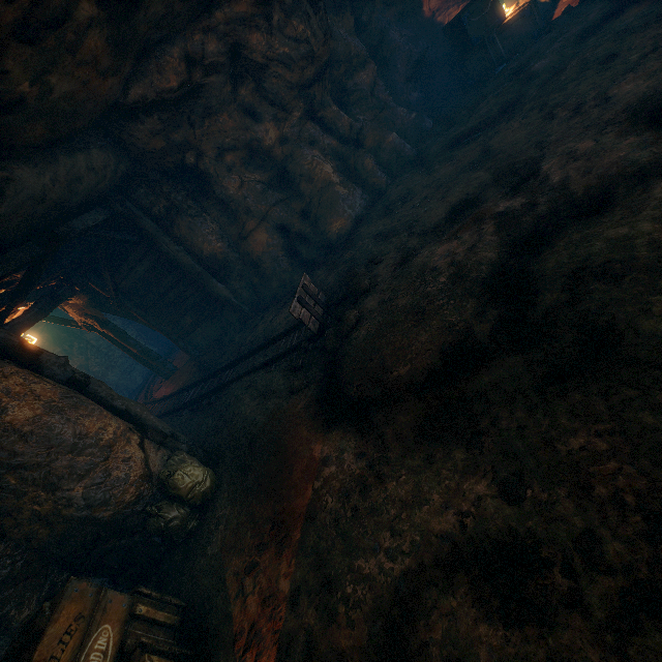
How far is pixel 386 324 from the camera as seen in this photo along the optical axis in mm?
4289

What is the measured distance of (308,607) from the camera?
2.59 metres

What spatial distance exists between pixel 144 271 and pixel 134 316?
1.72 m

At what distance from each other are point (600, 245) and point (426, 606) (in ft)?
10.5

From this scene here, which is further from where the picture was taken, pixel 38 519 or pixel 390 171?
pixel 390 171

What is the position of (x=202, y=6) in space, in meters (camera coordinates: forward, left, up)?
(5.70, 2.22, 5.58)

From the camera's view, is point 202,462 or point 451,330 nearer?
point 451,330

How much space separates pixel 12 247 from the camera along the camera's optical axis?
19.6 feet

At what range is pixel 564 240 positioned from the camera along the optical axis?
338 centimetres

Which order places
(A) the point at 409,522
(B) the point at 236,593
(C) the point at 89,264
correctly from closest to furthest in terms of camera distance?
(A) the point at 409,522
(B) the point at 236,593
(C) the point at 89,264

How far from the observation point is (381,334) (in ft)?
13.8

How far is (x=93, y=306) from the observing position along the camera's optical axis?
32.4 ft

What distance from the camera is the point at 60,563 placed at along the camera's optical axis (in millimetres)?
4172

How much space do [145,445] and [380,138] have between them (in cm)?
926

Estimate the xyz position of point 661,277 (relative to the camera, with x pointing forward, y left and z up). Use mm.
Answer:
(2389, -2385, 384)

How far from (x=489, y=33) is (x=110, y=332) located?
47.0ft

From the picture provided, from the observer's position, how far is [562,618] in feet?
5.24

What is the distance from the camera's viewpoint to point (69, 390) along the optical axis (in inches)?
181

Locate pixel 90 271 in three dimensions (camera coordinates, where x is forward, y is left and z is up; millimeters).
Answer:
(9031, 6562, 1623)

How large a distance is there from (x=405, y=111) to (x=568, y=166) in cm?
778

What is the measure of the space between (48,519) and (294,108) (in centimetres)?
945

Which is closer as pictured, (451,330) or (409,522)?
(409,522)

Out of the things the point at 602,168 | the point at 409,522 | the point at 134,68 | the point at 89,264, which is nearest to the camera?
the point at 409,522
